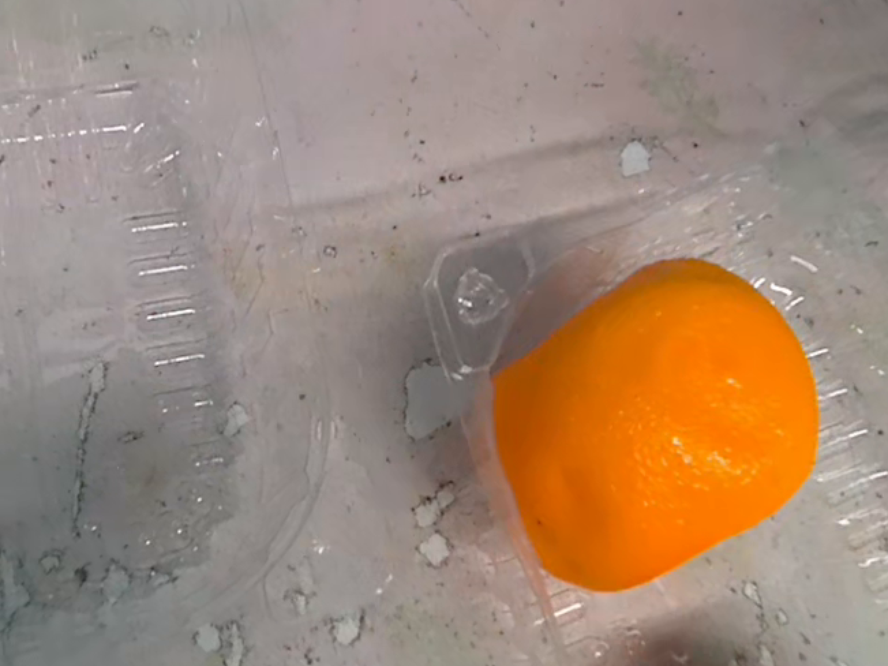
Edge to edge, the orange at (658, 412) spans 3 inches.
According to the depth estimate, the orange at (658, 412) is 7 inches from the camera.
